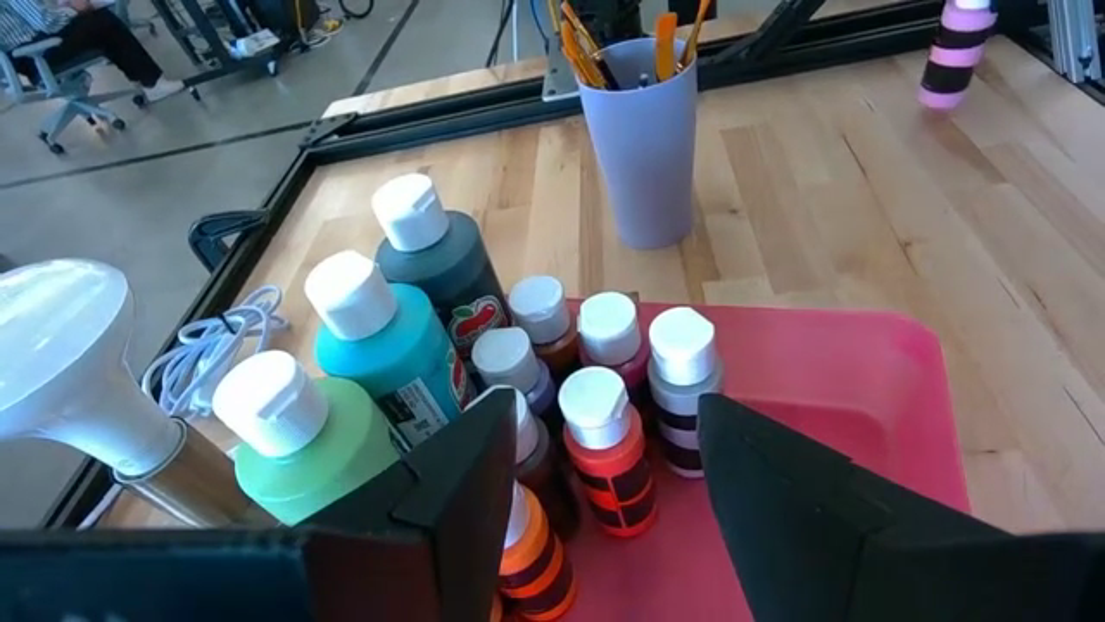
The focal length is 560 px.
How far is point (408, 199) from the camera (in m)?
0.231
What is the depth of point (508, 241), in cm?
47.2
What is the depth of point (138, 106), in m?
3.896
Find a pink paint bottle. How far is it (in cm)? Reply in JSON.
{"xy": [953, 63], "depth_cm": 42.8}
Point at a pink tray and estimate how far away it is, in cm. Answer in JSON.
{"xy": [838, 372], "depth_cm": 28.7}
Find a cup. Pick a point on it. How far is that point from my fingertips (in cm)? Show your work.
Where the fingertips would meet: pixel (609, 414), depth ≈ 11.0 cm
Cup: pixel (639, 118), depth ≈ 34.4 cm
Ahead = object depth - fingertip depth = 34.4 - 11.0 = 23.4 cm
Right of the fingertips ≈ 4.1 cm
Down from the fingertips ≈ -14.1 cm
Distance = √(ahead² + right² + down²) = √(23.4² + 4.1² + (-14.1)²) = 27.6 cm
